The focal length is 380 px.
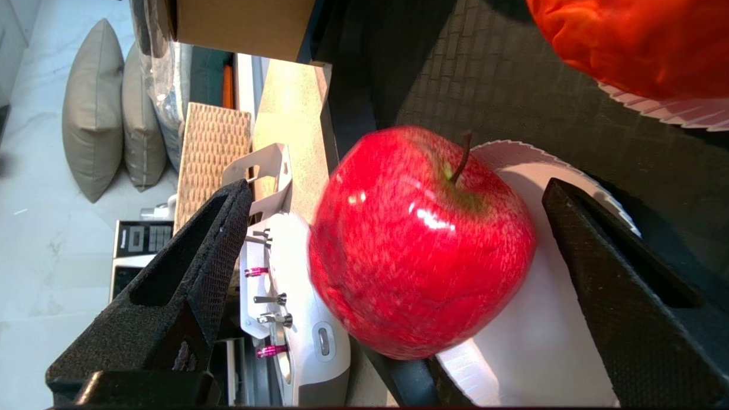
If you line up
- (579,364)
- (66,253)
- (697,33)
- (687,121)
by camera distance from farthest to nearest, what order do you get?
1. (66,253)
2. (579,364)
3. (687,121)
4. (697,33)

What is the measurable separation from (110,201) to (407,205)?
70.11 inches

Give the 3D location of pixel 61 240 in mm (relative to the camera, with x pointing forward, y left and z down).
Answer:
(1452, 1158, 135)

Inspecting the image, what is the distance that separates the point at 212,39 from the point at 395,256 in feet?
1.043

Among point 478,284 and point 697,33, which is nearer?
point 697,33

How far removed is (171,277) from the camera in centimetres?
8.5

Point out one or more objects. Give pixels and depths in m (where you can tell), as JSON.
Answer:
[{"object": "orange-red fruit", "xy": [643, 38]}, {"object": "red apple", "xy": [421, 244], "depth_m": 0.097}, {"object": "white paper plate", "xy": [548, 345], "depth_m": 0.134}]

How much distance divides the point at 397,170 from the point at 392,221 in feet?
0.046

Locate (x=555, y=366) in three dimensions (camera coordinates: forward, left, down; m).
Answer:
(0.132, -0.066, 0.056)

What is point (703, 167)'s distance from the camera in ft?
0.315

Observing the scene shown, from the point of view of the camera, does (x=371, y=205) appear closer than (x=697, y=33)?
No

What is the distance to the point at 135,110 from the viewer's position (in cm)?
126.4

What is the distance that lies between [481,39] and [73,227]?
69.67 inches

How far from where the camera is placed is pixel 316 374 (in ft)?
0.855

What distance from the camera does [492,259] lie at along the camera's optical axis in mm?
99

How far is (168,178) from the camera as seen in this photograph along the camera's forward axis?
162.9 centimetres

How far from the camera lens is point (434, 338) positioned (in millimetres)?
108

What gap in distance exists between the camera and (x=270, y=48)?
1.166ft
